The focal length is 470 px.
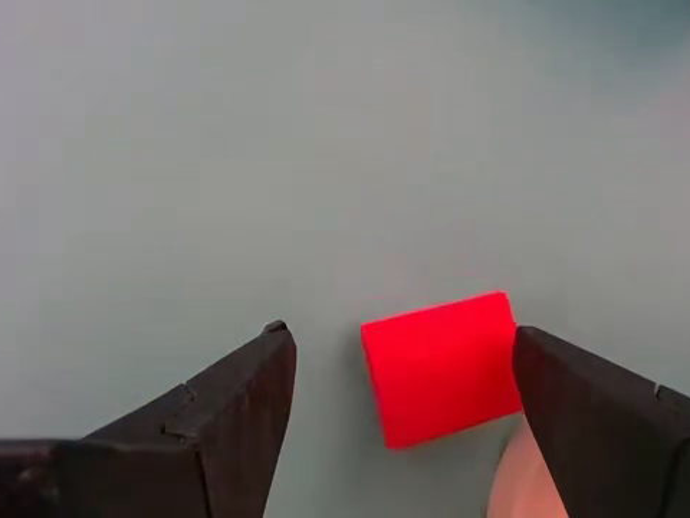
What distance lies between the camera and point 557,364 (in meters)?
0.084

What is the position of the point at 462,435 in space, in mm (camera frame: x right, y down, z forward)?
(32, 48, 125)

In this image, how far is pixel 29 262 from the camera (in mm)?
113

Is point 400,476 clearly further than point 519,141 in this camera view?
No

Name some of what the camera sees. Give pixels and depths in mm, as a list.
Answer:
- red block [442,367]: 108 mm

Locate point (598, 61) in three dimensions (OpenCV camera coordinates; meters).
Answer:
(0.091, -0.071, 0.162)

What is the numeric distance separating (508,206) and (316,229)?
60 millimetres

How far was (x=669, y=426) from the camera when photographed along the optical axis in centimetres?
5.9

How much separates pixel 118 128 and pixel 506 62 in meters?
0.121

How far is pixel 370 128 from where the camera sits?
0.138 meters

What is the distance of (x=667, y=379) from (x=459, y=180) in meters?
0.092

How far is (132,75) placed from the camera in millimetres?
127

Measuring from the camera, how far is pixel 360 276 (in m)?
0.128

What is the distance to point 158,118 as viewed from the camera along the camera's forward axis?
126 mm

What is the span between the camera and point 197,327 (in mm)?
117

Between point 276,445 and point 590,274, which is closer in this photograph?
point 276,445

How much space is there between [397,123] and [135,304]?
8.8cm

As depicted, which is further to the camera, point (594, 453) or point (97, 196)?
point (97, 196)
